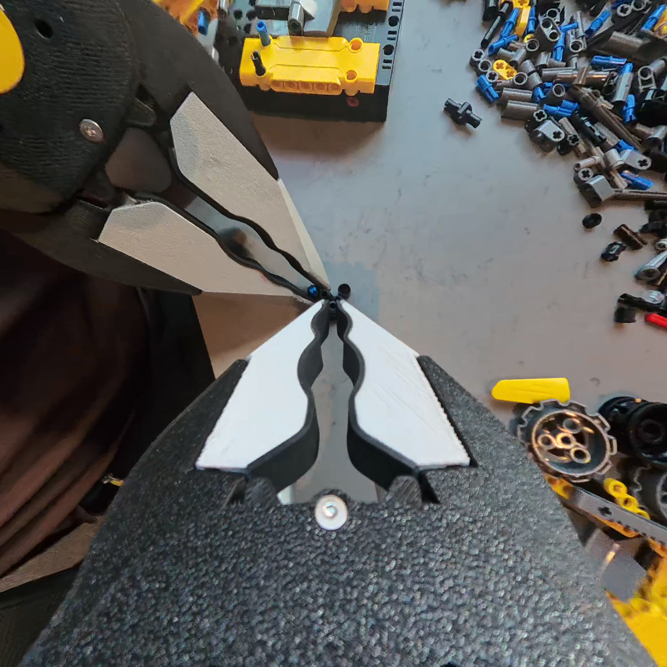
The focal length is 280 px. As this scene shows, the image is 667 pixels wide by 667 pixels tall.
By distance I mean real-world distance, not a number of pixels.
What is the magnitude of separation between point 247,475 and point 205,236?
0.327 ft

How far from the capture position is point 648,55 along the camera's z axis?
157mm

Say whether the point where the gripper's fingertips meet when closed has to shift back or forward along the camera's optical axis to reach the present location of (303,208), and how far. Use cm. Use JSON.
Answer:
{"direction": "forward", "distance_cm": 2.4}

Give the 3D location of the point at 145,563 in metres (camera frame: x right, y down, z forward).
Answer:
(-0.030, 0.037, 0.045)

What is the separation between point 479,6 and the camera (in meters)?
0.17

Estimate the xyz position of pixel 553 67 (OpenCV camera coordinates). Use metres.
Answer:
(0.126, -0.153, 0.161)

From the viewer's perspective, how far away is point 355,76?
14.7 cm

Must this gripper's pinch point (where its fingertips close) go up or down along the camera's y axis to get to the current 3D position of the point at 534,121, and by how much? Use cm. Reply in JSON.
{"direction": "up", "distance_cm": 10.7}

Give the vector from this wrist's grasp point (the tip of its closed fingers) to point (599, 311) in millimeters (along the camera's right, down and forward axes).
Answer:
(148, 2, 3)

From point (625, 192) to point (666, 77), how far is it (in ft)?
0.22

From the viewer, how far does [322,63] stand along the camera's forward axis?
0.15 metres

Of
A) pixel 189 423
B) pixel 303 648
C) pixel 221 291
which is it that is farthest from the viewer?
pixel 221 291

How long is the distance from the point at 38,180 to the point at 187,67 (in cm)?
6.2

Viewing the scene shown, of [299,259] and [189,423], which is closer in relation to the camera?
[189,423]

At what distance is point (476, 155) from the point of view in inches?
6.61

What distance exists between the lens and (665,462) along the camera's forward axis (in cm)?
13.1

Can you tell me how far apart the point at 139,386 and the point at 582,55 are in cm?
40.6

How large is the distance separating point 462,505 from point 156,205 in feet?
0.45

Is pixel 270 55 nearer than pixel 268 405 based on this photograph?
No

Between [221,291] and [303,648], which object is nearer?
[303,648]

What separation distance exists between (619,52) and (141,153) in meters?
0.26

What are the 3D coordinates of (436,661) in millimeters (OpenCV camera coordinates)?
(13, 43, 37)

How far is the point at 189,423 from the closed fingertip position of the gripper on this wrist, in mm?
96

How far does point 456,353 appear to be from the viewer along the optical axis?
0.16m

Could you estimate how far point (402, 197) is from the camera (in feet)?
0.56

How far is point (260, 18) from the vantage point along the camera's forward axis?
157 mm

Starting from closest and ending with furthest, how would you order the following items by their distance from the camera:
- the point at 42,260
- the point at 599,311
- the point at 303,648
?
the point at 303,648
the point at 599,311
the point at 42,260
